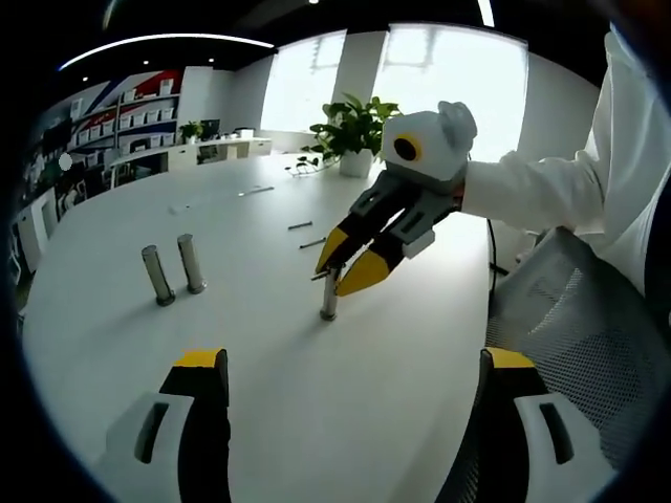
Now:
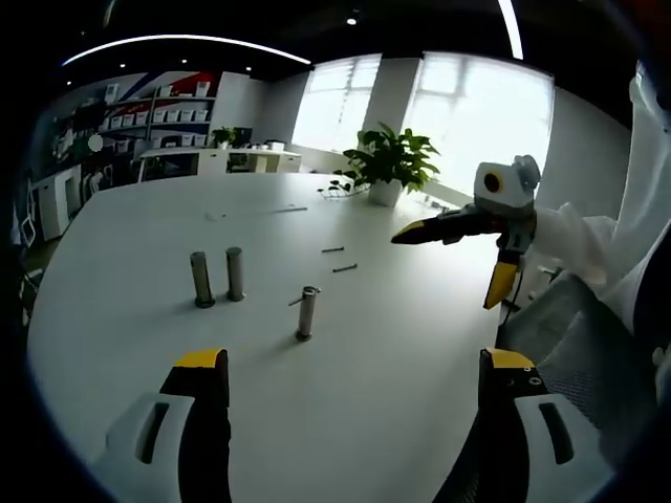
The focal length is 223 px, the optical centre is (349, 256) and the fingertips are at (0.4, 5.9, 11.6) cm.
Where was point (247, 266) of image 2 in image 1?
[203, 253]
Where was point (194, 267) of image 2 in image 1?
[147, 263]
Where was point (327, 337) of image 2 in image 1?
[296, 321]
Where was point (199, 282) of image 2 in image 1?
[155, 278]
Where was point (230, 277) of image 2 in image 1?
[185, 267]
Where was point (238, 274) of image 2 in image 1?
[193, 263]
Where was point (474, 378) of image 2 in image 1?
[472, 362]
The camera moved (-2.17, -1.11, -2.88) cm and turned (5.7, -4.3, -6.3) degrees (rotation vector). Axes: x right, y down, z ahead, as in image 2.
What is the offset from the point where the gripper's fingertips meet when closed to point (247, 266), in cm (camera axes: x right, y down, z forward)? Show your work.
Same point in image 1: (203, 253)
Lens distortion: too large to triangulate
Estimated depth ≈ 31.8 cm
Right of the camera ≈ -15.7 cm
Down from the camera ≈ 1.6 cm
From the fingertips = (right, down, depth) - fingertips = (-15.7, 1.6, 31.8) - (0.4, 5.9, 11.6) = (-16.1, -4.3, 20.2) cm
Between the fingers? no
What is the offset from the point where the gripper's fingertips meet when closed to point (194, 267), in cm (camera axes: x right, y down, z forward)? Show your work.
Same point in image 1: (147, 263)
Lens distortion: too large to triangulate
Estimated depth ≈ 19.7 cm
Right of the camera ≈ -16.7 cm
Down from the camera ≈ 1.2 cm
From the fingertips = (right, down, depth) - fingertips = (-16.7, 1.2, 19.7) - (0.4, 5.9, 11.6) = (-17.1, -4.7, 8.1) cm
Between the fingers? no
